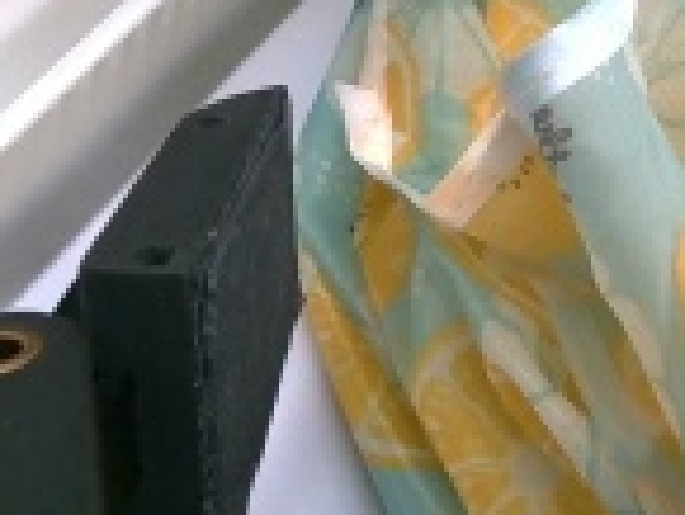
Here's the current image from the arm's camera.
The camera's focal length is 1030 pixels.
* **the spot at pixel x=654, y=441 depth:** 0.15 meters
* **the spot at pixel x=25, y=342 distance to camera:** 0.08 meters
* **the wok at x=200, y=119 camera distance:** wok not found
